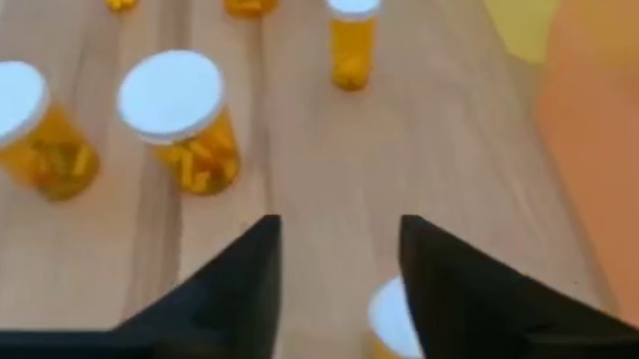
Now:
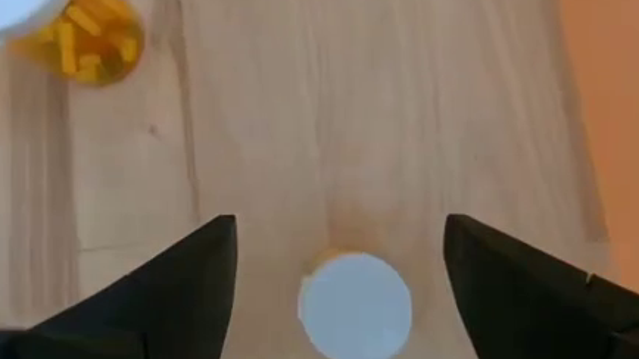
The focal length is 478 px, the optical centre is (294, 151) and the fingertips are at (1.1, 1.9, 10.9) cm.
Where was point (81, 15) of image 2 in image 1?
[199, 147]
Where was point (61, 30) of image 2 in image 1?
[183, 155]
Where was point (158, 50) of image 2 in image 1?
[250, 172]
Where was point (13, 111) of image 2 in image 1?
[139, 213]
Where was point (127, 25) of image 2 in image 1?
[231, 154]
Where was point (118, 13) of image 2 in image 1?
[226, 146]
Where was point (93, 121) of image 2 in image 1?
[199, 219]
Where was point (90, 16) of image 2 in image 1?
[206, 148]
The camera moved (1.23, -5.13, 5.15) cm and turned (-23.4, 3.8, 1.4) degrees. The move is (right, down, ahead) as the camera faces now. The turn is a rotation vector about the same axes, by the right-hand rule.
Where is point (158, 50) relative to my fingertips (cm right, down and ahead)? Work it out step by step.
Match in image 1: (250, 172)
Lens distortion: small
With the camera's turn undone = (250, 172) rotated by (23.4, -3.8, -1.4) degrees = (211, -31)
Disparity in y = -31 − 50 = -81 px
Pixels from centre = -31 − 151 = -182 px
Depth = (focal length × move down − pixels from centre × move ahead) ÷ disparity = (478 × (-5.13) − (-182) × 5.15) ÷ (-81) = (-2452.14 − (-937.3)) ÷ (-81) = -1514.84 ÷ (-81) = 18.7 cm
Right of the camera = (x − centre x) × depth ÷ focal length = (158 − 294) × 18.7 ÷ 478 = -5.3 cm
Down from the camera = (y − centre y) × depth ÷ focal length = (50 − 151) × 18.7 ÷ 478 = -4.0 cm
From the fingertips = (right, down, depth) − fingertips = (-5.3, -4.0, 18.7) − (1.1, 1.9, 10.9) = (-6.4, -5.9, 7.8) cm
Would the fingertips close on that exact spot? no
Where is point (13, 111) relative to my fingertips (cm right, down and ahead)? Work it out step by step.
Match in image 1: (139, 213)
Lens distortion: small
With the camera's turn undone = (139, 213) rotated by (23.4, -3.8, -1.4) degrees = (97, 17)
Disparity in y = 17 − 111 = -94 px
Pixels from centre = 17 − 151 = -134 px
Depth = (focal length × move down − pixels from centre × move ahead) ÷ disparity = (478 × (-5.13) − (-134) × 5.15) ÷ (-94) = (-2452.14 − (-690.1)) ÷ (-94) = -1762.04 ÷ (-94) = 18.7 cm
Right of the camera = (x − centre x) × depth ÷ focal length = (13 − 294) × 18.7 ÷ 478 = -11.0 cm
Down from the camera = (y − centre y) × depth ÷ focal length = (111 − 151) × 18.7 ÷ 478 = -1.6 cm
From the fingertips = (right, down, depth) − fingertips = (-11.0, -1.6, 18.7) − (1.1, 1.9, 10.9) = (-12.1, -3.5, 7.8) cm
Would the fingertips close on that exact spot? no
